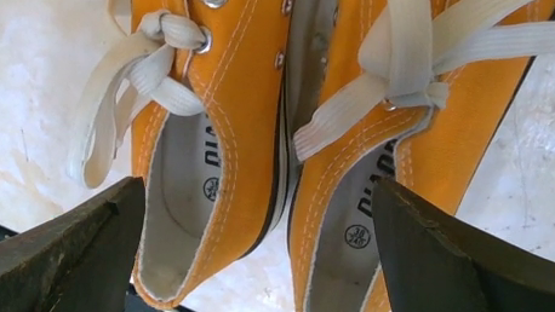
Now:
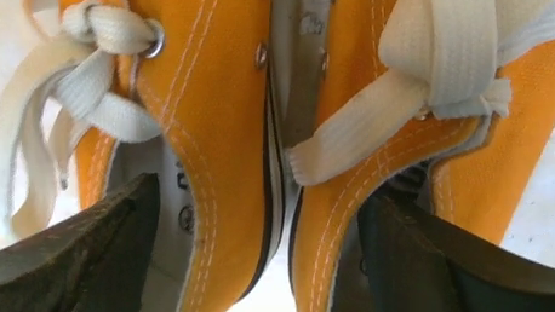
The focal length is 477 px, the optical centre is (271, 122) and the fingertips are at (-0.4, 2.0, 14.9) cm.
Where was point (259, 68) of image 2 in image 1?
[277, 69]
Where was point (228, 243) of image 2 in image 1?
[243, 198]
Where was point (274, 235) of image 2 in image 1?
[278, 206]
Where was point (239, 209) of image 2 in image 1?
[253, 172]
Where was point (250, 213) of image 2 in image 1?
[261, 177]
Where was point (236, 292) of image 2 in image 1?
[246, 244]
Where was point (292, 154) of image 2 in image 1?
[295, 136]
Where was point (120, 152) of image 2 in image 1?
[167, 125]
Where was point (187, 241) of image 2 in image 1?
[209, 204]
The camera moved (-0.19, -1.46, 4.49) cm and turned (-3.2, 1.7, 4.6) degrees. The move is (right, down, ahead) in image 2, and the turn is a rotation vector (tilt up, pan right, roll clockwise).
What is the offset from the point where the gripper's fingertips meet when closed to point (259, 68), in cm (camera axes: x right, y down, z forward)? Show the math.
Same point in image 1: (277, 69)
Lens distortion: small
Corrected for the turn = (277, 69) rotated by (3.2, -1.7, -4.6) degrees = (257, 42)
Shift in y = 42 - 68 = -26 px
Pixels from centre = 42 - 122 = -80 px
Depth = (focal length * move down - pixels from centre * move ahead) / shift = (477 * (-1.46) - (-80) * 4.49) / (-26) = (-696.42 - (-359.2)) / (-26) = -337.22 / (-26) = 13.0 cm
Right of the camera = (x - centre x) * depth / focal length = (259 - 271) * 13.0 / 477 = -0.3 cm
Down from the camera = (y - centre y) * depth / focal length = (68 - 122) * 13.0 / 477 = -1.5 cm
Offset = (right, down, depth) - fingertips = (-0.3, -1.5, 13.0) - (-0.4, 2.0, 14.9) = (0.1, -3.5, -1.9) cm
Would closing now pinch that exact spot? no
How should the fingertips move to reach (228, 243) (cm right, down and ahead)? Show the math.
Same point in image 1: (243, 198)
Lens distortion: small
Corrected for the turn = (243, 198) rotated by (3.2, -1.7, -4.6) degrees = (234, 174)
Shift in y = 174 - 243 = -69 px
Pixels from centre = 174 - 122 = 52 px
Depth = (focal length * move down - pixels from centre * move ahead) / shift = (477 * (-1.46) - 52 * 4.49) / (-69) = (-696.42 - 233.48) / (-69) = -929.9 / (-69) = 13.5 cm
Right of the camera = (x - centre x) * depth / focal length = (228 - 271) * 13.5 / 477 = -1.2 cm
Down from the camera = (y - centre y) * depth / focal length = (243 - 122) * 13.5 / 477 = 3.4 cm
Offset = (right, down, depth) - fingertips = (-1.2, 3.4, 13.5) - (-0.4, 2.0, 14.9) = (-0.8, 1.4, -1.4) cm
Would closing now pinch that exact spot? yes
